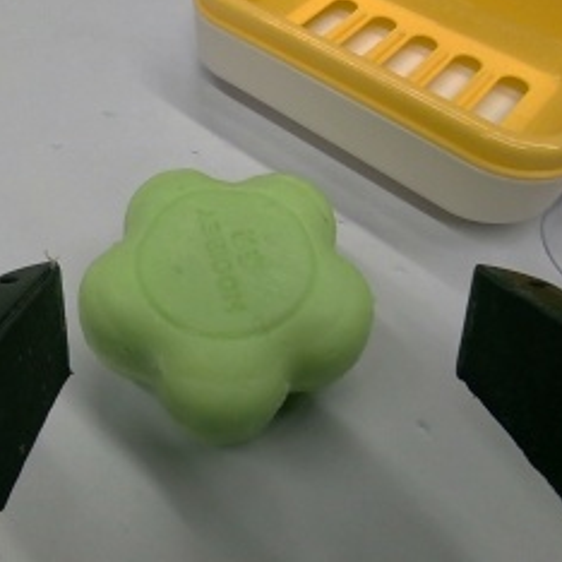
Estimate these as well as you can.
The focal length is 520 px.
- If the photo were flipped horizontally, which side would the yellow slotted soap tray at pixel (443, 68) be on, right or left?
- Left.
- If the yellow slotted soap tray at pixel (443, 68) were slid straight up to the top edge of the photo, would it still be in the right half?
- Yes.
